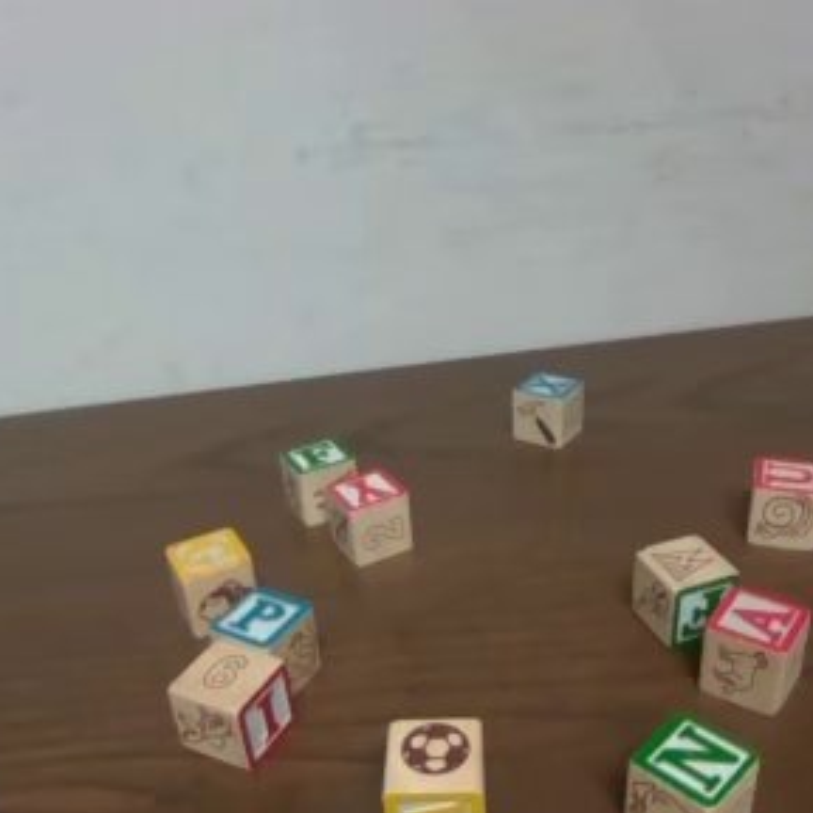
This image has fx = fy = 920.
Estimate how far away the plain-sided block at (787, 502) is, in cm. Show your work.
Actual size ≈ 3.8 cm
Edges: (783, 545), (792, 461)
Size in pixels = √((792 − 783)² + (545 − 461)²) = 84 px
Depth = focal length × actual size ÷ size in pixels = 920 × 3.8 ÷ 84 = 41.6 cm
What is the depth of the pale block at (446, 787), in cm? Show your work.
Actual size ≈ 2.9 cm
Edges: (385, 790), (483, 786)
Size in pixels = √((483 − 385)² + (790 − 786)²) = 98 px
Depth = focal length × actual size ÷ size in pixels = 920 × 2.9 ÷ 98 = 27.2 cm
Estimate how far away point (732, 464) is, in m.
0.481
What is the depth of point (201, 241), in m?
0.562
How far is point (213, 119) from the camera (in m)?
0.529
